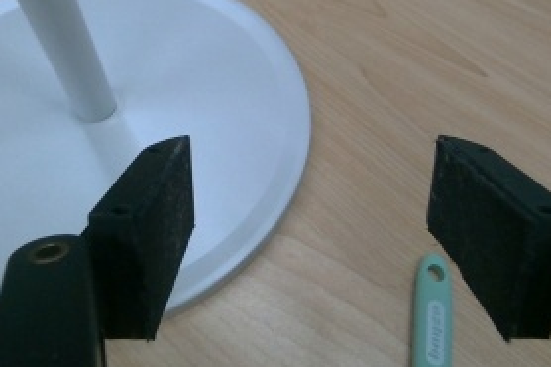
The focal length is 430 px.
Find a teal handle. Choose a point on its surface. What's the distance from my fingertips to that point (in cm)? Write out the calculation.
Where the fingertips would meet: at (310, 163), depth ≈ 11.2 cm
Teal handle: at (433, 290), depth ≈ 17.7 cm
Ahead = object depth − fingertip depth = 17.7 − 11.2 = 6.5 cm
Right of the fingertips ≈ 5.6 cm
Down from the fingertips ≈ 5.6 cm
Straight-line distance = √(ahead² + right² + down²) = √(6.5² + 5.6² + 5.6²) = 10.2 cm
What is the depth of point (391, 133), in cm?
22.6
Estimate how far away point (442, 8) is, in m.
0.284
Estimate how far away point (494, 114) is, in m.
0.238
